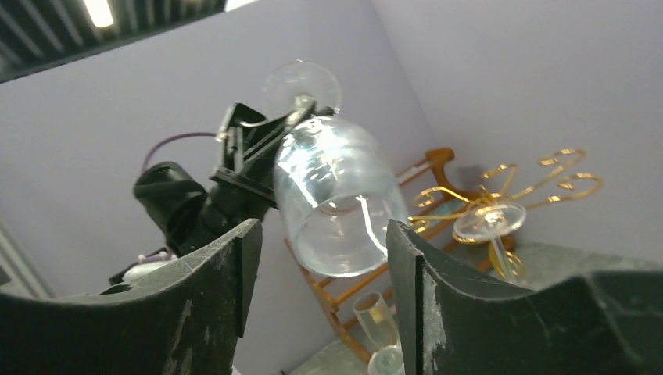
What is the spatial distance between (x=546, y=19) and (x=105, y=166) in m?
0.93

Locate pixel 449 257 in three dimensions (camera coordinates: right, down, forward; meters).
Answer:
(0.033, 0.021, 0.100)

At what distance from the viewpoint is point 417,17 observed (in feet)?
2.80

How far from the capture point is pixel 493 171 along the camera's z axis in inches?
35.05

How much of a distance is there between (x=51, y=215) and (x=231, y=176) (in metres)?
0.67

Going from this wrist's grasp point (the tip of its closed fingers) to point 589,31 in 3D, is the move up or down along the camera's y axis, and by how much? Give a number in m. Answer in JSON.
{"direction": "up", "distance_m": 0.274}

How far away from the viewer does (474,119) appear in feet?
2.82

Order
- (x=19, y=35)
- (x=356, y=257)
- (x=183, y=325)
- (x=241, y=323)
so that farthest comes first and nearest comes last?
(x=19, y=35)
(x=356, y=257)
(x=241, y=323)
(x=183, y=325)

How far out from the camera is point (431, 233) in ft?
2.79

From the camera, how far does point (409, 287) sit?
0.11 m

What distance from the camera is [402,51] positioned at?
3.172 feet

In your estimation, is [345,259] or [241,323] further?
[345,259]

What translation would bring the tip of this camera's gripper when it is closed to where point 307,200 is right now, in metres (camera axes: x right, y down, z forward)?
(-0.009, -0.012, 0.018)

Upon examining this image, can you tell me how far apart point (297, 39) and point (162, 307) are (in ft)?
3.01

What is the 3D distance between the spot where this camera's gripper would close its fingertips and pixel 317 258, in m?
0.03

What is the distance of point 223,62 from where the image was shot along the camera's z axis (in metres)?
0.82

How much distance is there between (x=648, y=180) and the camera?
586 mm

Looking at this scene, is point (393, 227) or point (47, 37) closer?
point (393, 227)

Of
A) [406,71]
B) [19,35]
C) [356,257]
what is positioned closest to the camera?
[356,257]

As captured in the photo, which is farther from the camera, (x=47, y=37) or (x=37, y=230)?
(x=47, y=37)

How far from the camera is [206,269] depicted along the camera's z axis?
0.306 ft

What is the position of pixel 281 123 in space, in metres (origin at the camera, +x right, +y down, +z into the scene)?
(-0.049, -0.054, 0.293)

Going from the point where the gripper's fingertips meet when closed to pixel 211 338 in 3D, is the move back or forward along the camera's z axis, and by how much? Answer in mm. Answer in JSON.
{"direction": "back", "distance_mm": 54}

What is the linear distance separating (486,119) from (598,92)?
25.7 cm

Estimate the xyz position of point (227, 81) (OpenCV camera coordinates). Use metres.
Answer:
(-0.268, -0.255, 0.827)

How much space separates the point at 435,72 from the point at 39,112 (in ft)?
2.99

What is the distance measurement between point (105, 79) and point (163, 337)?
862 millimetres
